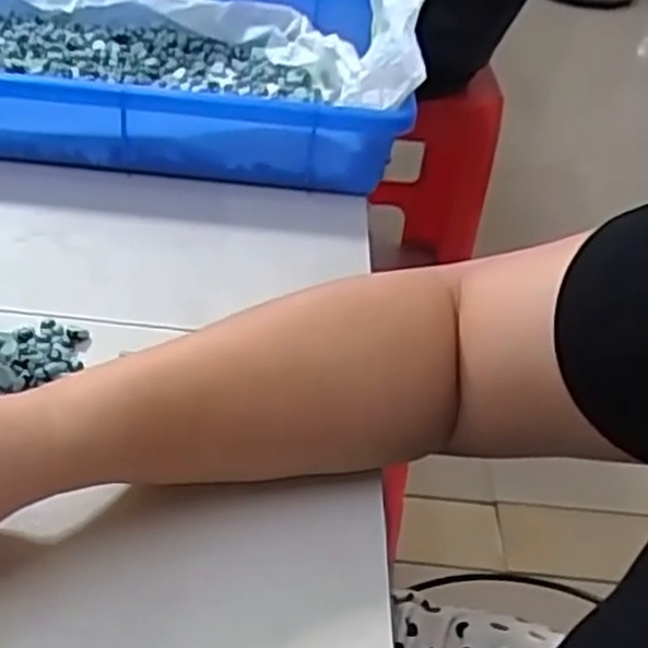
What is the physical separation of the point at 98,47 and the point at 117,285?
12.58 inches

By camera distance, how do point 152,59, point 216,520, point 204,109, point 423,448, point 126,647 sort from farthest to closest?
1. point 152,59
2. point 204,109
3. point 423,448
4. point 216,520
5. point 126,647

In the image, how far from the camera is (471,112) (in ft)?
5.002

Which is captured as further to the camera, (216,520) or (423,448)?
(423,448)

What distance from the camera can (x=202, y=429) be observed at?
0.312 metres

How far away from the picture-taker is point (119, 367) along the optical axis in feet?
1.021

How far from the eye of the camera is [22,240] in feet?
1.607

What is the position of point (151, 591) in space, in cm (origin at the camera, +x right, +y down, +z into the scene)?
(-6.7, 10.5, 29.7)

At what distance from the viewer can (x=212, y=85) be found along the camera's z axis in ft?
2.294

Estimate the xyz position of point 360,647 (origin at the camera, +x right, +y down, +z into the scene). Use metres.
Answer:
(0.015, 0.127, 0.305)

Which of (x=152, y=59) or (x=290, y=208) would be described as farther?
(x=152, y=59)

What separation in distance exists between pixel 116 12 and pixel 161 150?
213mm

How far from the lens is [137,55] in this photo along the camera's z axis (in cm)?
69.7

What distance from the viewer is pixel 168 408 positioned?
0.997ft

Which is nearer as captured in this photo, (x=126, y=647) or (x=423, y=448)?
(x=126, y=647)

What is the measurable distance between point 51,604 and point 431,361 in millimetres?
190

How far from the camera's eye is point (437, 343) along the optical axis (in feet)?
1.188

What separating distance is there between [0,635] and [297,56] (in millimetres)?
555

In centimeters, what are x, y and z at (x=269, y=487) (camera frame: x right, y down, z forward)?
(-2.5, 7.3, 35.1)

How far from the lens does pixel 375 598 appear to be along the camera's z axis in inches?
12.88

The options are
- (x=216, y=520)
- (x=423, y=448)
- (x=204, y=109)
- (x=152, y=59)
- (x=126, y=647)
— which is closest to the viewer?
(x=126, y=647)

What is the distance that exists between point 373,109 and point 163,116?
0.132 m

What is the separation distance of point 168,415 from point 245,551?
0.071m
